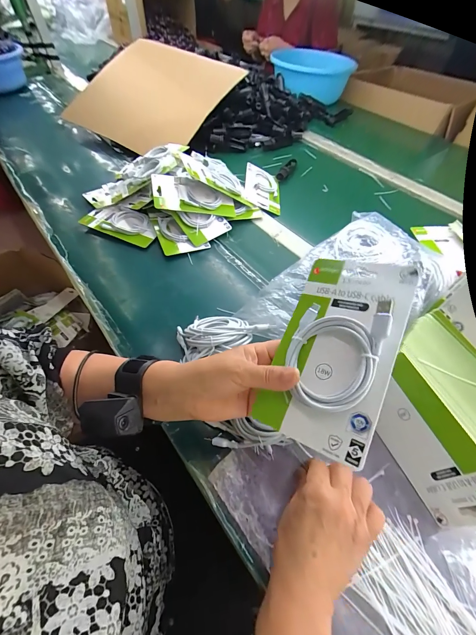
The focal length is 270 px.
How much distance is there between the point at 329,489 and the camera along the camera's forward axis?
26.8cm

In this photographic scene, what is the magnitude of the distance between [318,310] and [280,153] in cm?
76.7

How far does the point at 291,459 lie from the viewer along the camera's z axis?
0.348 meters

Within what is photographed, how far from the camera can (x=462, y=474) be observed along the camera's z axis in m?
0.289

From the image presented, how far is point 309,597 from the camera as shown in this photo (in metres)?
0.222

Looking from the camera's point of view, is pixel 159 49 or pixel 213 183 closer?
pixel 213 183

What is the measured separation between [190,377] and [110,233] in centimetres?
47.8

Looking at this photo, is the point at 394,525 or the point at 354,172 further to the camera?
the point at 354,172

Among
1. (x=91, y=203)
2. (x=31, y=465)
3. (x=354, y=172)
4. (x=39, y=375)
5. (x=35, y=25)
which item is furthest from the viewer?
(x=35, y=25)

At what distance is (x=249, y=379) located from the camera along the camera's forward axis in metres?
0.239

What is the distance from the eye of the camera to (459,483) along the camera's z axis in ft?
0.955

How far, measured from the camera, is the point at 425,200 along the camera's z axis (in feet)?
2.471

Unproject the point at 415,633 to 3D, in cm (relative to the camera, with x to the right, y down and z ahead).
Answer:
(17.0, 30.2, 25.9)

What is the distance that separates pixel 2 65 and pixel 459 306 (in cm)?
173.8

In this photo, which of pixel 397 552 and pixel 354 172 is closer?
pixel 397 552

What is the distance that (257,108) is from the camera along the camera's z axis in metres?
0.848

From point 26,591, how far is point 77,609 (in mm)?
36

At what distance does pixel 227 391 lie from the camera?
246 millimetres

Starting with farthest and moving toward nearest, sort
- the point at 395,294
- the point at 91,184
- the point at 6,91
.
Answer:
the point at 6,91, the point at 91,184, the point at 395,294

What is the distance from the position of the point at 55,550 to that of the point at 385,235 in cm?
53.3

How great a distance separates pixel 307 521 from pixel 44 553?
208 mm

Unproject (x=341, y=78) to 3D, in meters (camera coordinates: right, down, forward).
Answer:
(0.390, -0.903, 1.024)

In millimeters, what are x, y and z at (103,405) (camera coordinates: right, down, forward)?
(-133, 87, 268)
